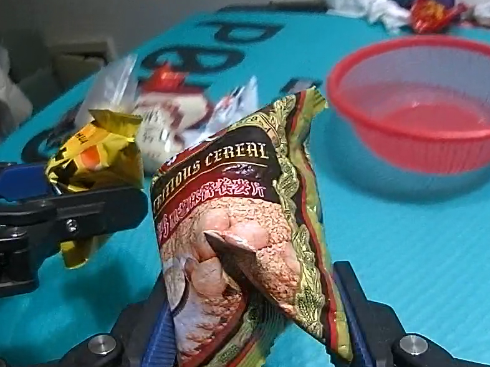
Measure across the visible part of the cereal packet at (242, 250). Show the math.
True span ≈ 4.3 cm
Edge pixels: (161, 259), (324, 243)
Span in pixels = sqrt((324 - 161)^2 + (259 - 243)^2) = 164 px
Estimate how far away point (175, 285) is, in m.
0.094
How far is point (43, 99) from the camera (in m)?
1.119
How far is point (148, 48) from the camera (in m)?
0.595
